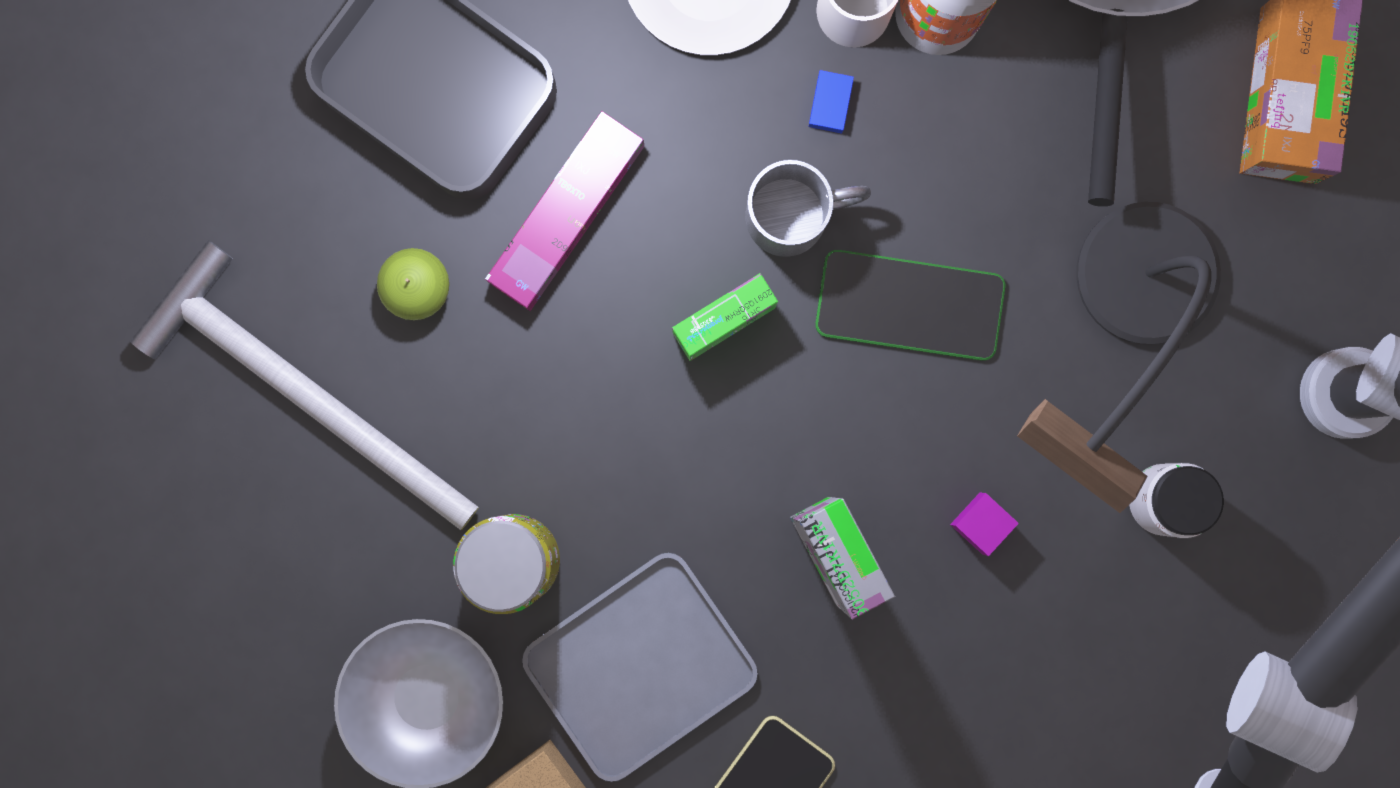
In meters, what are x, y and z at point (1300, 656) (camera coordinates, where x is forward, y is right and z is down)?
(1.358, 0.402, 0.176)

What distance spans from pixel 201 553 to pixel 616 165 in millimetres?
494

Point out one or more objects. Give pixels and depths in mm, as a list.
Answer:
- box (725, 317): 1703 mm
- bowl (418, 703): 1756 mm

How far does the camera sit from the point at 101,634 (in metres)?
1.76

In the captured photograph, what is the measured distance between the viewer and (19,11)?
1.78 m

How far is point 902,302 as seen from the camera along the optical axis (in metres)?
1.77

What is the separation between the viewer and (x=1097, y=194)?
1706 millimetres

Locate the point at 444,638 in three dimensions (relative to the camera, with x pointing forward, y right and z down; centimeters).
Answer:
(174.1, -21.9, 21.0)

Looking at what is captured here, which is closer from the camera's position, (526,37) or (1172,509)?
(1172,509)

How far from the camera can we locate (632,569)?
69.49 inches

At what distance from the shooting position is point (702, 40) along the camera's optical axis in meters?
1.77

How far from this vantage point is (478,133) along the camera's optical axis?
69.98 inches

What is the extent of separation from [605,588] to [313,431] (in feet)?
0.95

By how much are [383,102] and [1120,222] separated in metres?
0.65

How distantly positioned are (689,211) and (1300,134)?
0.52 m

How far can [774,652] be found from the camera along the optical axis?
5.782 feet

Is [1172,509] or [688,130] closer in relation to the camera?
[1172,509]
